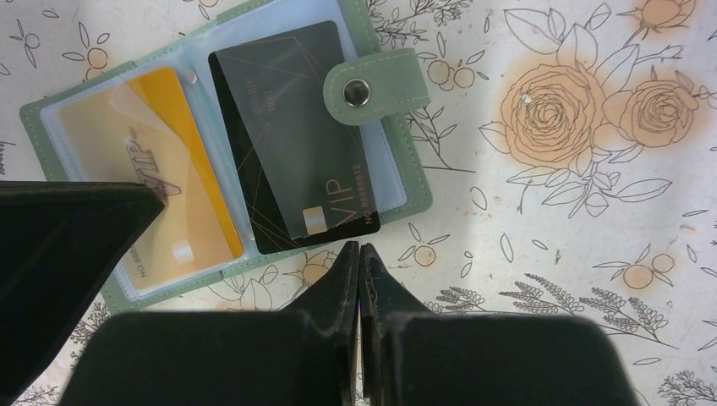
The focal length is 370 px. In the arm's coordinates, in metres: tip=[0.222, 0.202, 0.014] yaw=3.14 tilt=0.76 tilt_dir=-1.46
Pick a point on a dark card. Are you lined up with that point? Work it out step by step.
Dark card: at (299, 158)
Spot straight below the gripper: (363, 245)
Offset right in the image ~ -0.025 m
Offset up in the image ~ 0.038 m
Image right, in the arm's axes = (cos(yaw), sin(yaw)) = (cos(3.14), sin(3.14)) = (-1.000, 0.002)
Image up, in the arm's axes = (-sin(yaw), cos(yaw)) = (-0.002, -1.000)
Move = offset right * image right + offset up * image up = -0.025 * (-1.000, 0.002) + 0.038 * (-0.002, -1.000) = (0.025, -0.038) m
Goal = tip + move = (0.222, 0.202) + (0.025, -0.038) = (0.247, 0.164) m
Distance to move = sqrt(0.025**2 + (-0.038)**2) = 0.045 m
Lined up (within 0.02 m)? 0.045 >= 0.02, so no
